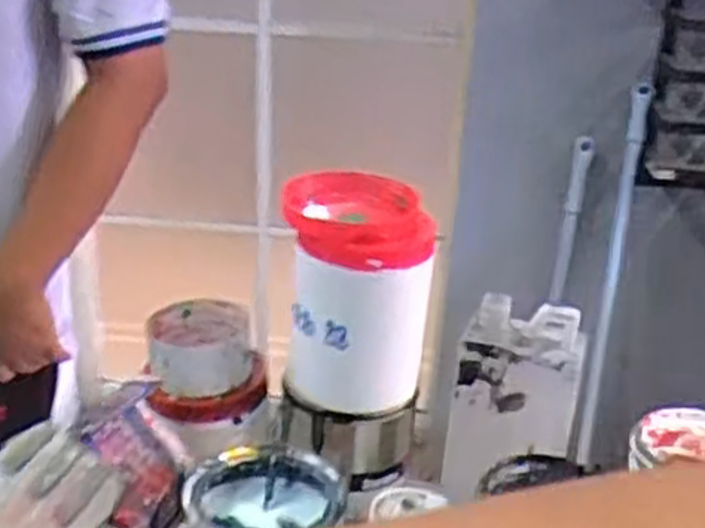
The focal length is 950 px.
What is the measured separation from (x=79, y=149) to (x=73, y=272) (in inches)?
46.49

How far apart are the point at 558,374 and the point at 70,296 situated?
174.4 cm

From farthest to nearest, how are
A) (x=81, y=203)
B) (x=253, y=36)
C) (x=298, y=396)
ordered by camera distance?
(x=253, y=36), (x=81, y=203), (x=298, y=396)

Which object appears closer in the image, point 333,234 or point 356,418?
point 333,234

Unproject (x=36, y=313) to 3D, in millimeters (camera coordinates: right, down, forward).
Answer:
(-351, 54, 1042)

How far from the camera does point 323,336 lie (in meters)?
0.698

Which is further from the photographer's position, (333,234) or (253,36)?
(253,36)

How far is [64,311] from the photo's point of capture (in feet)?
7.418

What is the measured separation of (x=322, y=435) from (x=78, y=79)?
511 mm

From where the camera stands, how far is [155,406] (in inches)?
28.61

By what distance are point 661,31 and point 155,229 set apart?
1143 millimetres

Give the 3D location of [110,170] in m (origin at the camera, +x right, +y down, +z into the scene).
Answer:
(-0.292, -0.113, 1.141)

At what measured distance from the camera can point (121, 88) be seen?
1.053 metres

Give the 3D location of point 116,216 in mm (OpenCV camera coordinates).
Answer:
(-546, -110, 2190)

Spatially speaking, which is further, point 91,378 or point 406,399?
point 91,378

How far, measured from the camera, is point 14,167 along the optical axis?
3.352 feet

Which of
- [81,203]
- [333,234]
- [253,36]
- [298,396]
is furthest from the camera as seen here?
[253,36]

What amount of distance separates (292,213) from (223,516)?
0.712 ft

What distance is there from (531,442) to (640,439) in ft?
0.272

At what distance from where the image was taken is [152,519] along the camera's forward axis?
2.068 ft

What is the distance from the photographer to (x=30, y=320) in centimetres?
104.2

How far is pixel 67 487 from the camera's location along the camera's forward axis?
27.3 cm

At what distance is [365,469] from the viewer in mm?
754
